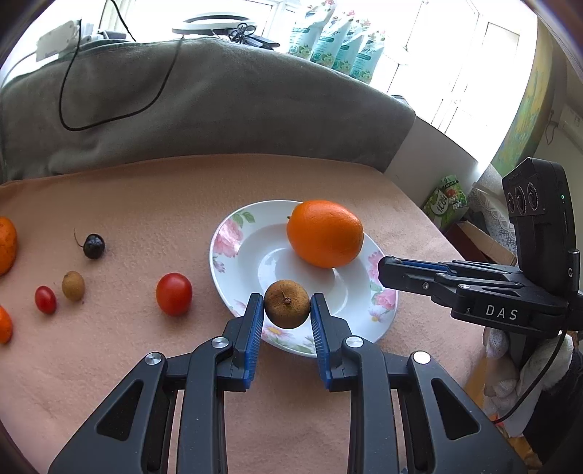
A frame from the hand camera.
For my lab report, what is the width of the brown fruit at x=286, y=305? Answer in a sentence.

It measures about 2.4 cm.

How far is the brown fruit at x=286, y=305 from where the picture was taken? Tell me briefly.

Maybe 11.4 cm.

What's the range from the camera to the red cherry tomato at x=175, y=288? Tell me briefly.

About 14.9 cm.

